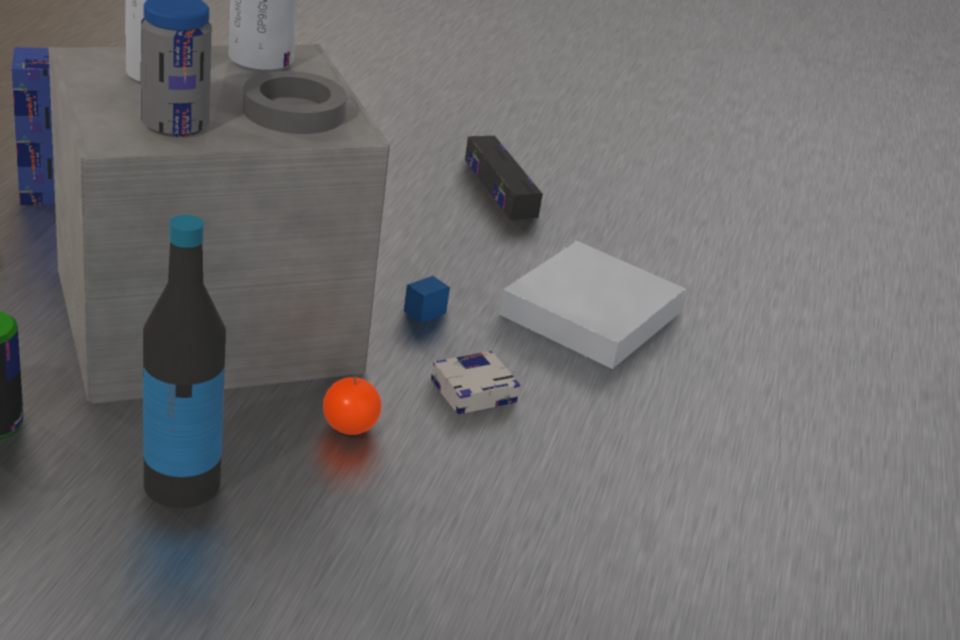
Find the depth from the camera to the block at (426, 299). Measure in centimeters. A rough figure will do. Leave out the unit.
162
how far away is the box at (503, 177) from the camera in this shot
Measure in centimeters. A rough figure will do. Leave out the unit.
192
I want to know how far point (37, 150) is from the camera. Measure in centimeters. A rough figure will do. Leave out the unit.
171
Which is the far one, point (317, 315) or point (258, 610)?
point (317, 315)
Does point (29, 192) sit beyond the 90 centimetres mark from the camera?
yes
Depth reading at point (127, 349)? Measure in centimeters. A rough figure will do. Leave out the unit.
139
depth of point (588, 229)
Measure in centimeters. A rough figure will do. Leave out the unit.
191
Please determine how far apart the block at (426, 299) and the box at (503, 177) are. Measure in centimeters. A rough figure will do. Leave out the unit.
37
